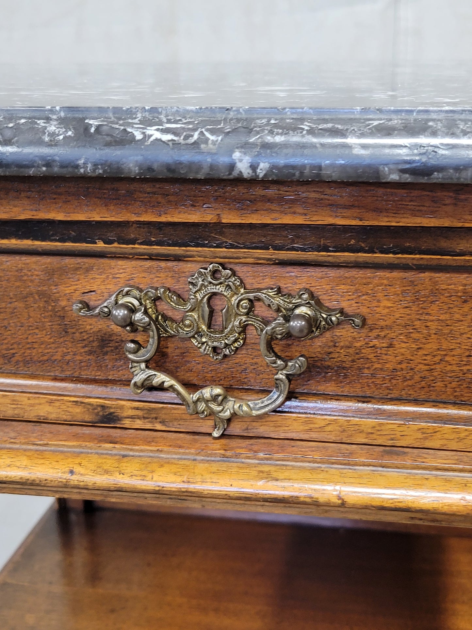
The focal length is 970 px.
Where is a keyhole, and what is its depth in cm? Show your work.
Pixel: (217, 311)
Edge pixels: (216, 329), (218, 293)
Size in pixels = sqrt((218 - 216)**2 + (329 - 293)**2) = 36 px
Actual size ~ 1.7 cm
Distance from the camera = focal length * actual size / size in pixels = 970 * 1.7 / 36 = 45.8 cm
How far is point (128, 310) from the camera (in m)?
0.44
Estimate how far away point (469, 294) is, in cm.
42.5
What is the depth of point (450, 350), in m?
0.43
